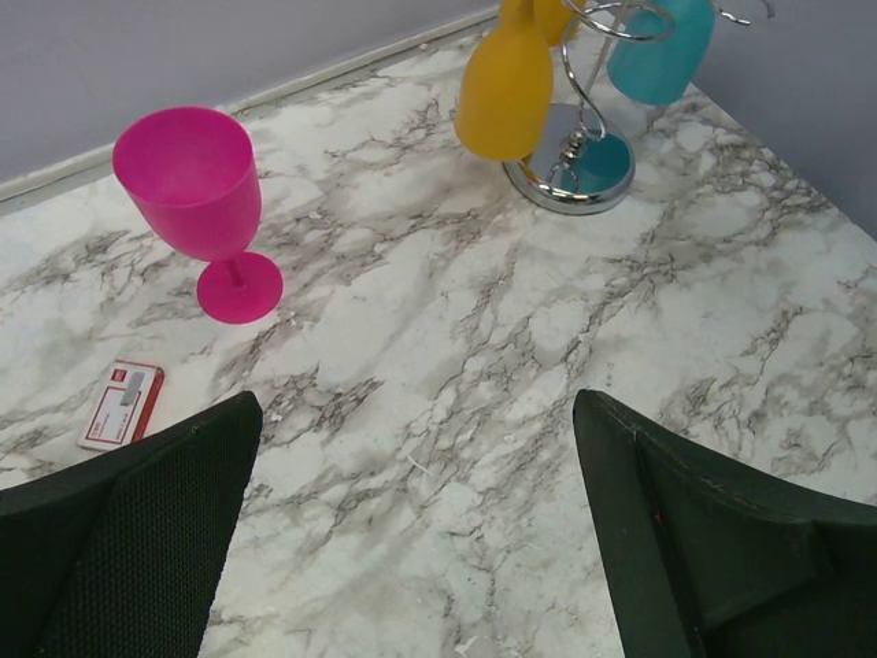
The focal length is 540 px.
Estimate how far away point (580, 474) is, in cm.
44.3
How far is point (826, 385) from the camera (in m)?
0.509
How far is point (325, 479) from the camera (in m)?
0.418
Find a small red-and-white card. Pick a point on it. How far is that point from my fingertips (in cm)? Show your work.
Where the fingertips would meet: pixel (417, 403), depth ~ 14.9 cm
Small red-and-white card: pixel (122, 405), depth ~ 40.9 cm
Forward = object depth - fingertip depth = 40.9 - 14.9 = 26.0 cm
Right of the fingertips ~ -23.9 cm
Down from the fingertips ~ 3.4 cm
Distance = sqrt(forward**2 + right**2 + down**2) = sqrt(26.0**2 + (-23.9)**2 + 3.4**2) = 35.5 cm
